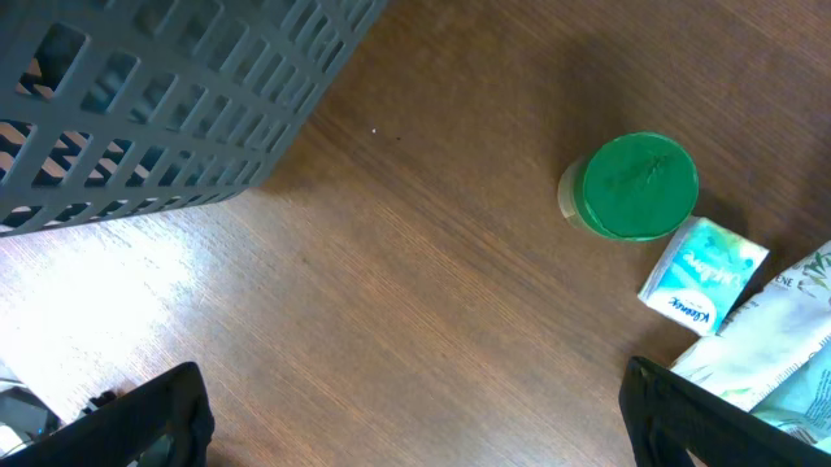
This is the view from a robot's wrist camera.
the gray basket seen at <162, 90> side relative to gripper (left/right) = left
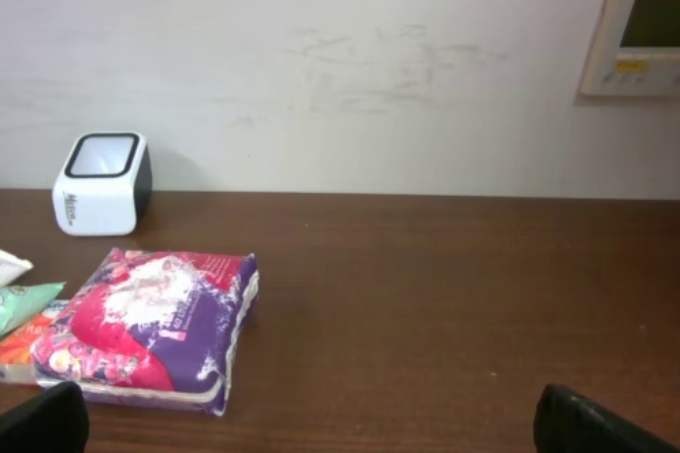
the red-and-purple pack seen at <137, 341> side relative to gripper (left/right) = left
